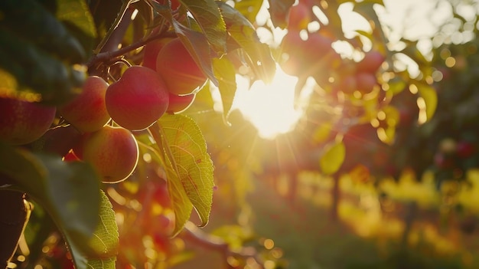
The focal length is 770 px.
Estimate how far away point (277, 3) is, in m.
0.951
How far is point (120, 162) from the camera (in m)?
0.839
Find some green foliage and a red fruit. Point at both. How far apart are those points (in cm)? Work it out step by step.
Green foliage: pixel (188, 164), depth ≈ 85.5 cm
Red fruit: pixel (137, 98), depth ≈ 78.7 cm
Difference across the image ≈ 8.5 cm
Depth difference = 85.5 - 78.7 = 6.8 cm
Total distance = √(difference across the image² + depth difference²) = √(8.5² + 6.8²) = 10.9 cm
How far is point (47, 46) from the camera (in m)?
0.573
